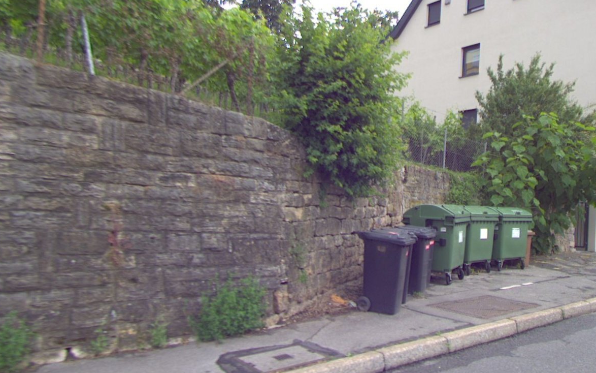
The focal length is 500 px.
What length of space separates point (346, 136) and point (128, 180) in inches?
116

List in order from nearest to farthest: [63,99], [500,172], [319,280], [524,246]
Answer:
[63,99] → [319,280] → [524,246] → [500,172]

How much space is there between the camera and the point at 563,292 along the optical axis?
8.36 meters

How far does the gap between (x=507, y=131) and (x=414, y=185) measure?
4.73 meters

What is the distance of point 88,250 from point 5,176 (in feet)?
2.94

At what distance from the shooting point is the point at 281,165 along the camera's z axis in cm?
639

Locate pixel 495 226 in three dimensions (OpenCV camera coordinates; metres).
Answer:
(4.44, 0.87, 10.90)

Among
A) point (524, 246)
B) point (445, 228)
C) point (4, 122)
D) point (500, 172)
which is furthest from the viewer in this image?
point (500, 172)

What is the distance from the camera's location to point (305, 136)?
696cm

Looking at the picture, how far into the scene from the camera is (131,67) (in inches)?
220

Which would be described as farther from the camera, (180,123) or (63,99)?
(180,123)

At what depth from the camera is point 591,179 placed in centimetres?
1358

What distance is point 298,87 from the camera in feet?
22.4

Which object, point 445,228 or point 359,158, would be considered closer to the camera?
point 359,158

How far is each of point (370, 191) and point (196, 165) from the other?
108 inches

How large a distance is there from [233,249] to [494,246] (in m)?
7.62

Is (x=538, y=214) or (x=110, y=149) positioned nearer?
(x=110, y=149)

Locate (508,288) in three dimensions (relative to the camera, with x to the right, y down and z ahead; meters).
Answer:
(3.79, 1.77, 8.68)

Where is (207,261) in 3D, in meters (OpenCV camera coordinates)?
(-0.95, 0.78, 5.52)

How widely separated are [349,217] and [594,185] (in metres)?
10.4

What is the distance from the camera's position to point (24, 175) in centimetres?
471

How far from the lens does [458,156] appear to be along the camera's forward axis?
59.9ft

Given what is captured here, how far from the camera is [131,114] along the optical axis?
5.36 metres
